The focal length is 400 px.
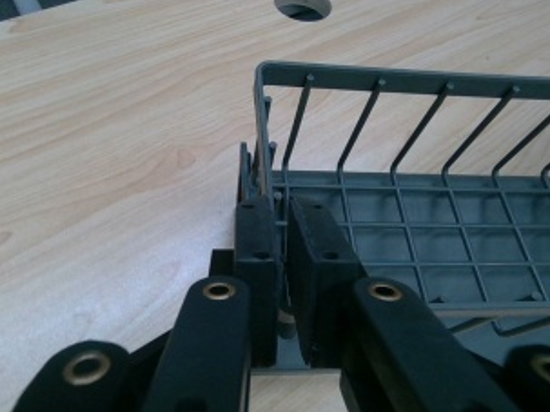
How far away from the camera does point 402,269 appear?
204mm

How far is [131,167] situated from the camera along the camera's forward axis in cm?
23.2

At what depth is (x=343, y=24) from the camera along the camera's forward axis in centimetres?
33.5

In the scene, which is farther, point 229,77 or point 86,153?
point 229,77

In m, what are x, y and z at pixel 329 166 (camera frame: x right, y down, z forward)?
(0.034, -0.025, 0.256)

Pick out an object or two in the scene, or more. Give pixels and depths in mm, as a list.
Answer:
- basket [443, 227]: 220 mm

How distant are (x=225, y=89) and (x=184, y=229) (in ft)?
0.371

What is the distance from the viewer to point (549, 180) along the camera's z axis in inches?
9.75

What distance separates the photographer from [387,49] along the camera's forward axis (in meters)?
0.325

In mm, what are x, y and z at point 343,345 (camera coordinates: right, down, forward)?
(13, 28, 79)

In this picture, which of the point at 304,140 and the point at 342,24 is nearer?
the point at 304,140

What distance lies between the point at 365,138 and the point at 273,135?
63mm

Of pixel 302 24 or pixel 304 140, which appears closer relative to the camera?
pixel 304 140

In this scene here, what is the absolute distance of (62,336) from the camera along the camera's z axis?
7.03 inches

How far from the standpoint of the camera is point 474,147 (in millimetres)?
284

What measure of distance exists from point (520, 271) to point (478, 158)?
9.3cm

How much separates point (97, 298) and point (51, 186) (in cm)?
7.5

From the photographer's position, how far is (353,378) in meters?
0.074
